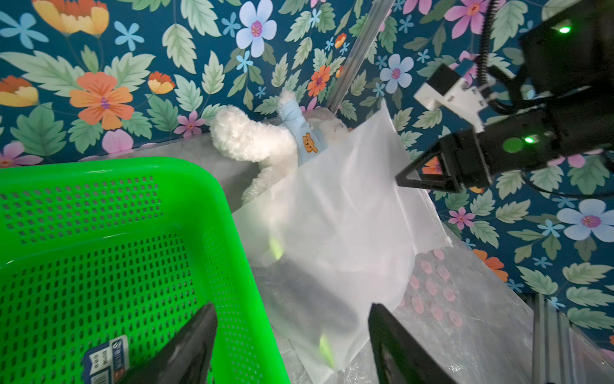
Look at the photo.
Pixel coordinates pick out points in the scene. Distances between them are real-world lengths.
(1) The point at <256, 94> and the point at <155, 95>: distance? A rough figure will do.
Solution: 0.21 m
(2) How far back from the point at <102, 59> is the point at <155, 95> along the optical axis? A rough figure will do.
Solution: 0.07 m
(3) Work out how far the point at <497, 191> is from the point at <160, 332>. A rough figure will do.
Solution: 0.71 m
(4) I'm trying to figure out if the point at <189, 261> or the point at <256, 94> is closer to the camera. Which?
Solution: the point at <189, 261>
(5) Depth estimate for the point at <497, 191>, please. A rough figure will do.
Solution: 0.52 m
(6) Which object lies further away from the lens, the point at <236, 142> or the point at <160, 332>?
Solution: the point at <236, 142>
